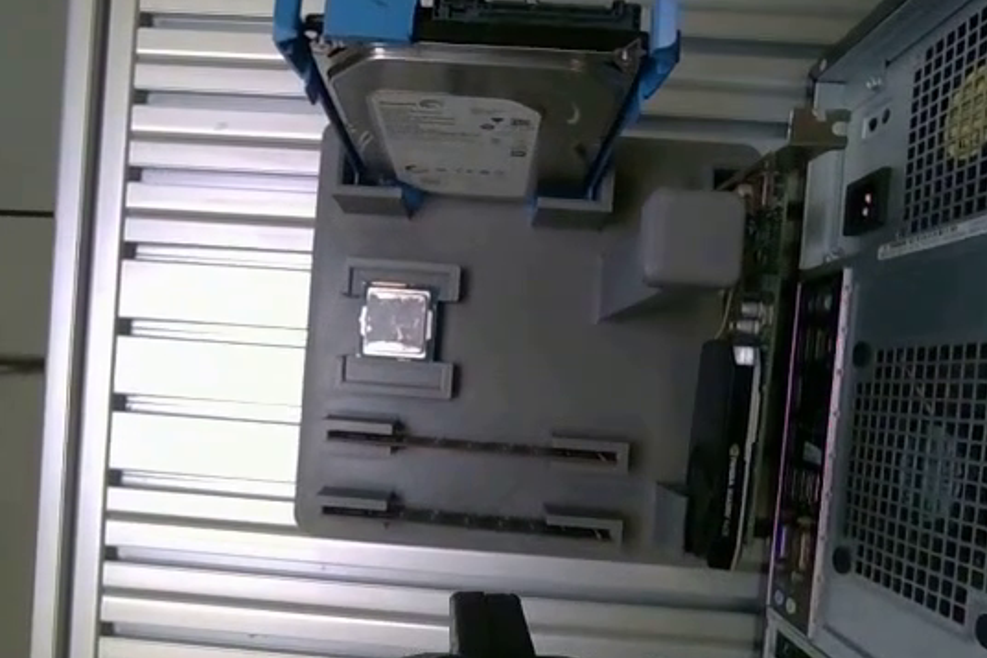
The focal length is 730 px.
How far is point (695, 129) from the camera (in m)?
0.358
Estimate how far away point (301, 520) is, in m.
0.364
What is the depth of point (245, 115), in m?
0.370
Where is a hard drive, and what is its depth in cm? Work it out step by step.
Location: (477, 96)
Edge pixels: (302, 77), (645, 100)
Size in pixels = sqrt((645 - 302)^2 + (100 - 77)^2) = 344 px
Physical size ≈ 11.1 cm
Distance from the camera = focal length * physical size / size in pixels = 730 * 11.1 / 344 = 23.6 cm
